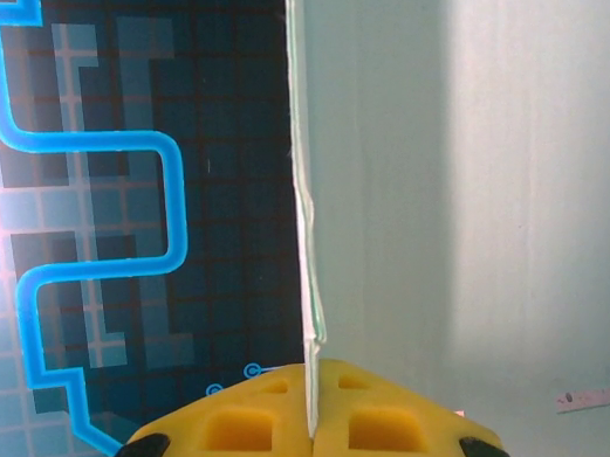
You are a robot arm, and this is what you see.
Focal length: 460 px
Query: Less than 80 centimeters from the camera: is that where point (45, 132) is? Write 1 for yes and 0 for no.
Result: 1
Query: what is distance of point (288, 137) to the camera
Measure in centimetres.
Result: 42.5
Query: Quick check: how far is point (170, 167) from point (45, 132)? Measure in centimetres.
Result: 10.7
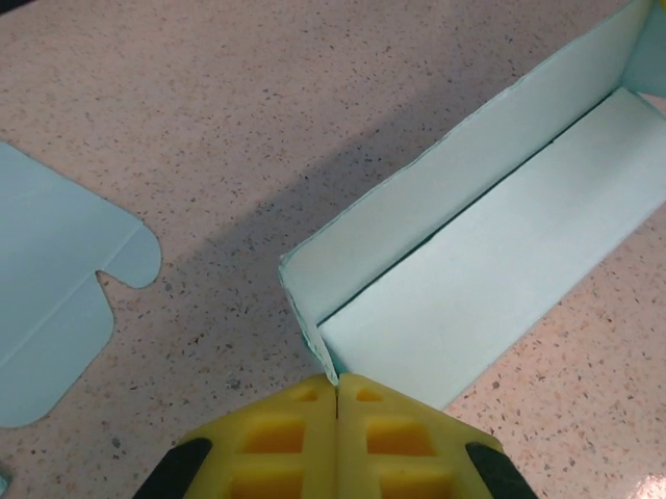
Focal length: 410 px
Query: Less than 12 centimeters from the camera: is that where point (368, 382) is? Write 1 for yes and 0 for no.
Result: 1
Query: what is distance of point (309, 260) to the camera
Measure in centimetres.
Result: 10.7
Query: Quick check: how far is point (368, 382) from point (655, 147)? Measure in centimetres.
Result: 13.4
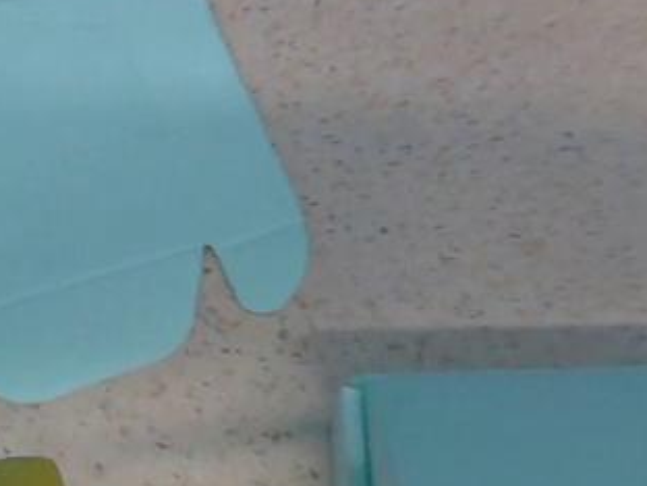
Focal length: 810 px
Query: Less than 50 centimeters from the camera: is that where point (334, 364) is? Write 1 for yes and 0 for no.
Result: 1
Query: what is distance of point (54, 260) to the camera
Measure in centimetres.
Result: 32.3
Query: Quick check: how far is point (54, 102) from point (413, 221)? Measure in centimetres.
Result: 15.6
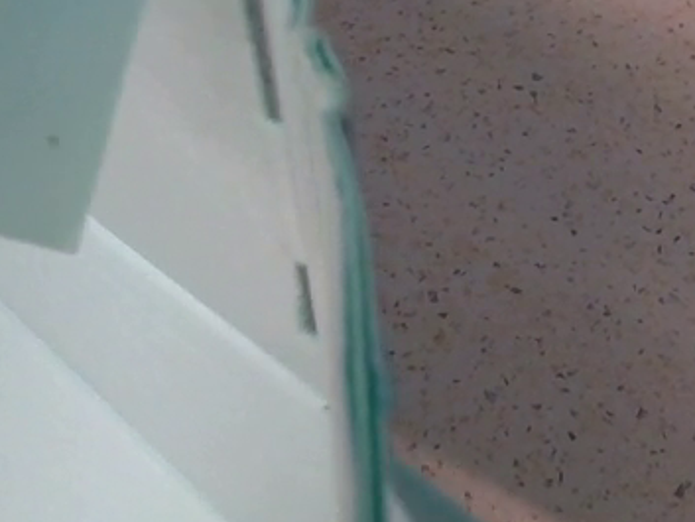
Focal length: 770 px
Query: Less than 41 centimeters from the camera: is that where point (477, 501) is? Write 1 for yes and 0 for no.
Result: 1
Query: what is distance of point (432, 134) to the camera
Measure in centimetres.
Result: 29.9
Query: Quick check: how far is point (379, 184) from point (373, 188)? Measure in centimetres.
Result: 0.3
